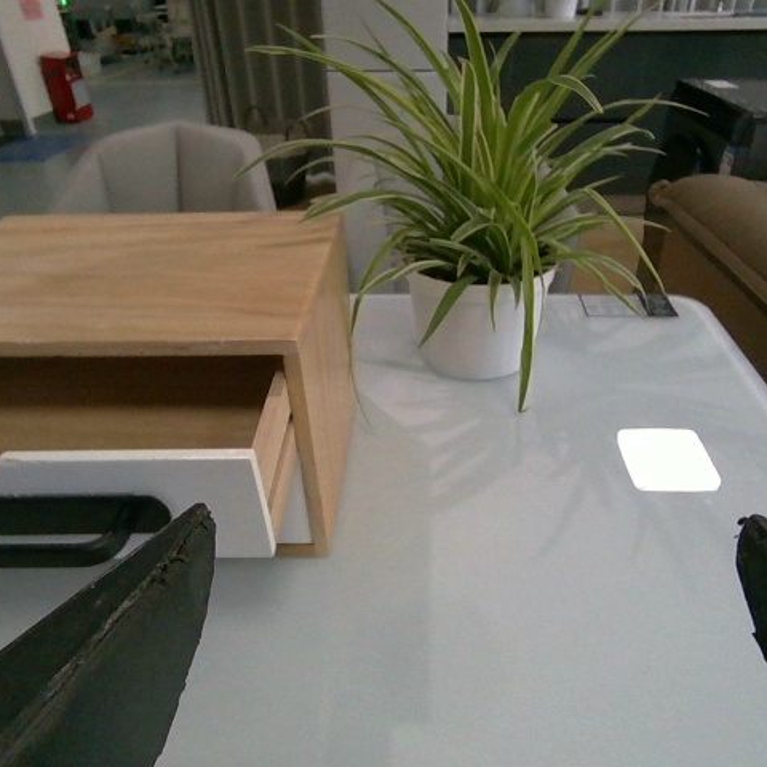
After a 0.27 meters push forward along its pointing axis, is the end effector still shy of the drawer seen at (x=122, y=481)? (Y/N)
N.
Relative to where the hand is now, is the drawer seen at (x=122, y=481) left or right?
Left.
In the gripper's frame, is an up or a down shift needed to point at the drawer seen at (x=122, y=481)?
Down.
